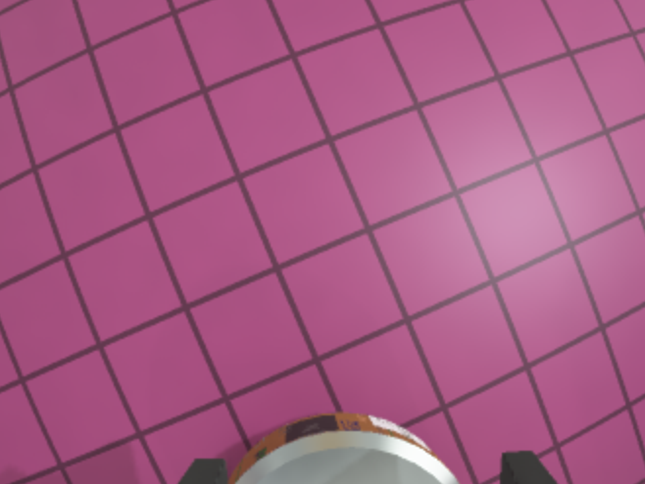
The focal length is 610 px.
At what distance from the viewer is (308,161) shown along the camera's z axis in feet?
0.689

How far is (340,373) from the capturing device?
0.674 feet

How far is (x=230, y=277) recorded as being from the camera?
0.675 feet

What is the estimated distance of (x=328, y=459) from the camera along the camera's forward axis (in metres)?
0.169

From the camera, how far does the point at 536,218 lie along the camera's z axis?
21.3 cm

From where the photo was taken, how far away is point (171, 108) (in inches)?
8.23

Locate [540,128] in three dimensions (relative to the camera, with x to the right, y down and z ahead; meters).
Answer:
(0.081, -0.043, 0.216)

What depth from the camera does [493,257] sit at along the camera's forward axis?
0.693 ft

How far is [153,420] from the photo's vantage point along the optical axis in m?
0.201

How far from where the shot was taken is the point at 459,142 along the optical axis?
21.4 cm
